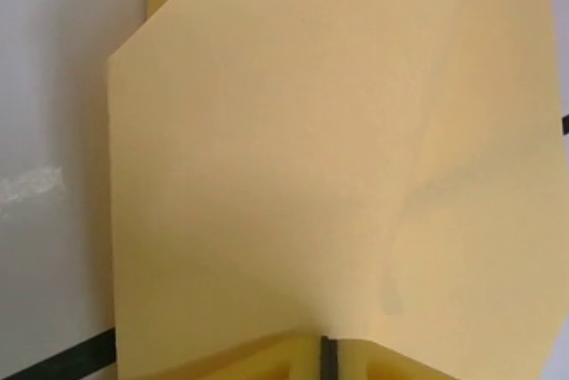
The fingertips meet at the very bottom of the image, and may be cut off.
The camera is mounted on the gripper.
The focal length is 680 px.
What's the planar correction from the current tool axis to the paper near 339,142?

0.001 m right, 0.028 m up

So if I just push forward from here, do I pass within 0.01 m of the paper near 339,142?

no

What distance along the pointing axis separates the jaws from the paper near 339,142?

about 0.016 m

